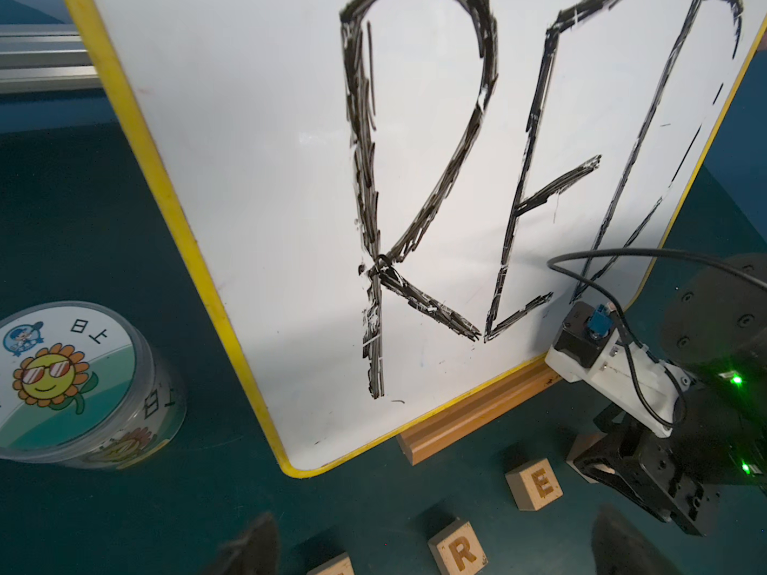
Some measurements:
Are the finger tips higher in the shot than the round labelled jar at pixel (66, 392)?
No.
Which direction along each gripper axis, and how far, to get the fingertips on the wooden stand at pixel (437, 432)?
It's 4 mm right, 103 mm down and 134 mm forward.
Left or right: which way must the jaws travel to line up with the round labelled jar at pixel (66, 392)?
Left.
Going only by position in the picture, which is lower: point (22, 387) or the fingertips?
In the picture, the fingertips appear lower than point (22, 387).
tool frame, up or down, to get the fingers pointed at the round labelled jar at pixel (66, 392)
You'd move down.
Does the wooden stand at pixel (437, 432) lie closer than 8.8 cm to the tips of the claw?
no
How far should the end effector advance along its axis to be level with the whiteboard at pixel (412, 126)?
About 97 mm along the axis.
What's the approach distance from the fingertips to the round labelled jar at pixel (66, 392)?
92 mm or so.
